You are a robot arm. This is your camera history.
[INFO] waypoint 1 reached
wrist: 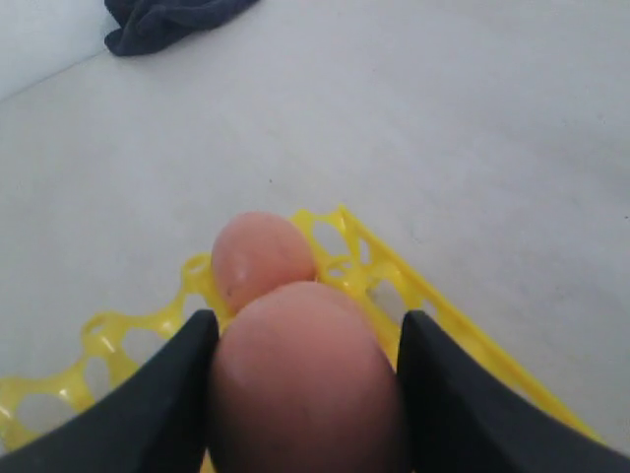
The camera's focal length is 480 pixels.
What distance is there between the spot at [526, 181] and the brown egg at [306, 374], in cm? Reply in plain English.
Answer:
The distance from the spot at [526, 181] to the brown egg at [306, 374] is 21.7 centimetres.
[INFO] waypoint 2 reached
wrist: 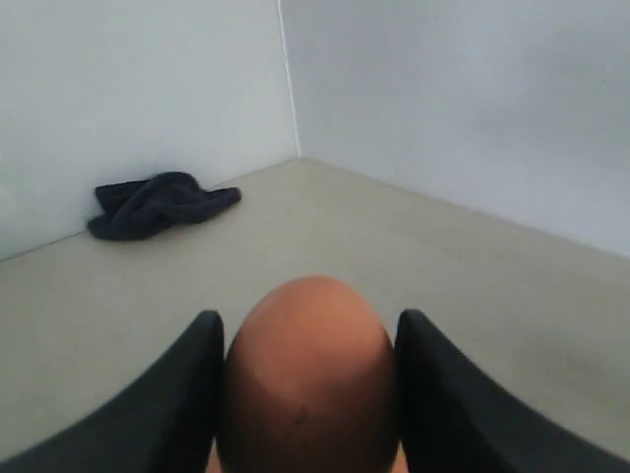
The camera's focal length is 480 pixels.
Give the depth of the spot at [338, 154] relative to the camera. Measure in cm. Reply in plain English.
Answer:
As far as I can tell, the spot at [338, 154] is 78.5 centimetres from the camera.
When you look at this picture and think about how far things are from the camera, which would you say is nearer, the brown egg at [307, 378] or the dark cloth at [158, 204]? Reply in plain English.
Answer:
When the brown egg at [307, 378] and the dark cloth at [158, 204] are compared by distance to the camera, the closer is the brown egg.
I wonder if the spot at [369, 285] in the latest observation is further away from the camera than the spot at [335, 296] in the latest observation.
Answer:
yes
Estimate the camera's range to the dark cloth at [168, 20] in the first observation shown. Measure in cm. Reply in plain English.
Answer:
The distance from the camera to the dark cloth at [168, 20] in the first observation shown is 57.9 centimetres.
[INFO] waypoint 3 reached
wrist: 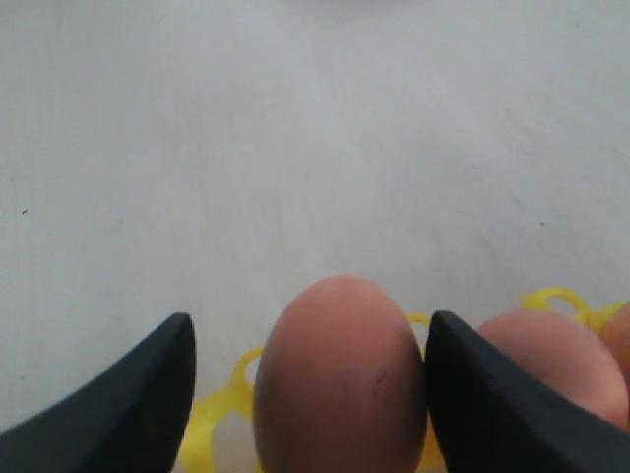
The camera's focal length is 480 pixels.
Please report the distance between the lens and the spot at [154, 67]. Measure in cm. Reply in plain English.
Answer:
Relative to the camera, the spot at [154, 67] sits at a depth of 35.7 centimetres.
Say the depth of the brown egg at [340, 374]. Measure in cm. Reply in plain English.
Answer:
The brown egg at [340, 374] appears at a camera distance of 9.9 centimetres.
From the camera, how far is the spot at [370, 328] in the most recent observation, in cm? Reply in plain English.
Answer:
The camera is separated from the spot at [370, 328] in the most recent observation by 10.9 centimetres.
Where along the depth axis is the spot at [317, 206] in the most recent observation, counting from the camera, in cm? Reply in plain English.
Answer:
The spot at [317, 206] in the most recent observation is at a depth of 25.5 centimetres.
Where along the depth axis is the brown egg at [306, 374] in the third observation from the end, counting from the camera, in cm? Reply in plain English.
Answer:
The camera depth at the brown egg at [306, 374] in the third observation from the end is 8.8 centimetres.
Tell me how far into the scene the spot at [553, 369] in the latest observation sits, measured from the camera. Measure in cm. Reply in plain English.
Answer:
Relative to the camera, the spot at [553, 369] in the latest observation sits at a depth of 11.2 centimetres.
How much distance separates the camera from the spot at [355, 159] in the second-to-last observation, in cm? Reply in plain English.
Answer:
The spot at [355, 159] in the second-to-last observation is at a depth of 75.5 centimetres.
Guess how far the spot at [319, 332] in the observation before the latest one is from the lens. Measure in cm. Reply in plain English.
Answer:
Looking through the camera, the spot at [319, 332] in the observation before the latest one is about 9.8 centimetres away.
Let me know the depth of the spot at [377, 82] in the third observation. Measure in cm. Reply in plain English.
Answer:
The range from the camera to the spot at [377, 82] in the third observation is 34.7 centimetres.
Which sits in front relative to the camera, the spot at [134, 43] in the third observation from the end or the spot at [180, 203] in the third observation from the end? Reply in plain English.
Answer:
In the depth comparison of the spot at [134, 43] in the third observation from the end and the spot at [180, 203] in the third observation from the end, the closer one is the spot at [180, 203] in the third observation from the end.
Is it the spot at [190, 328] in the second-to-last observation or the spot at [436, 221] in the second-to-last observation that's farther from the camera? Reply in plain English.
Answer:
Seen from the camera, of the spot at [190, 328] in the second-to-last observation and the spot at [436, 221] in the second-to-last observation the further one is the spot at [436, 221] in the second-to-last observation.
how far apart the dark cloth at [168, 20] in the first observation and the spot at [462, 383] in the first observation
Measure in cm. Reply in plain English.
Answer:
The spot at [462, 383] in the first observation lies at a distance from the dark cloth at [168, 20] in the first observation of about 59.2 centimetres.
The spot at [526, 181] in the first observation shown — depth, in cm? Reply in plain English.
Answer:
The spot at [526, 181] in the first observation shown sits 26.5 centimetres from the camera.
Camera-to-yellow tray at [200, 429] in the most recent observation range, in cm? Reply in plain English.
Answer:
The depth of the yellow tray at [200, 429] in the most recent observation is 14.2 centimetres.
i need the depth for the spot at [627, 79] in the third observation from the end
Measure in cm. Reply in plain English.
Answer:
The estimated depth of the spot at [627, 79] in the third observation from the end from the camera is 30.5 centimetres.
